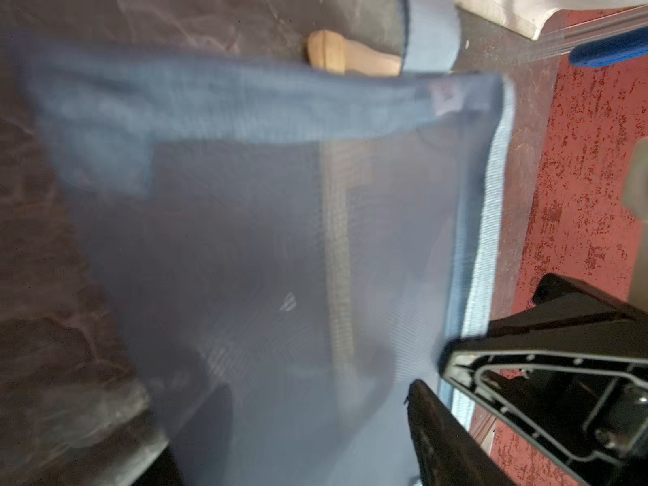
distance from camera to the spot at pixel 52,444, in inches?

2.8

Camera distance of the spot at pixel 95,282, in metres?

0.071

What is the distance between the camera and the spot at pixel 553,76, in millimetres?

506

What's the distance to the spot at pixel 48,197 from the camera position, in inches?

2.5

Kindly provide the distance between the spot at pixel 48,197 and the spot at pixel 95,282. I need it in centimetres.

2.2

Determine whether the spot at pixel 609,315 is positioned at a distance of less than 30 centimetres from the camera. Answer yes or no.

Yes

